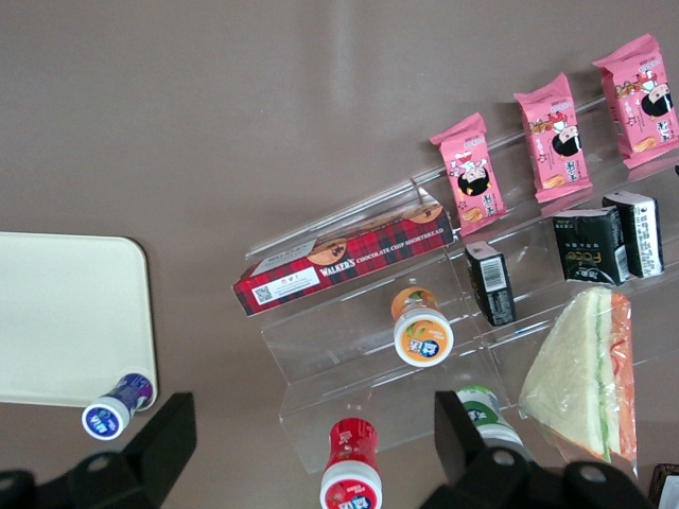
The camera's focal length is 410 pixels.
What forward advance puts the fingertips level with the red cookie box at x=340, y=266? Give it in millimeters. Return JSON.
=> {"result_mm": 279}
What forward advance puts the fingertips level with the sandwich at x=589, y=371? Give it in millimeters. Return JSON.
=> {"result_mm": 170}
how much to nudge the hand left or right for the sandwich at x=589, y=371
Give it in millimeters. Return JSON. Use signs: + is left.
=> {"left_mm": -209}
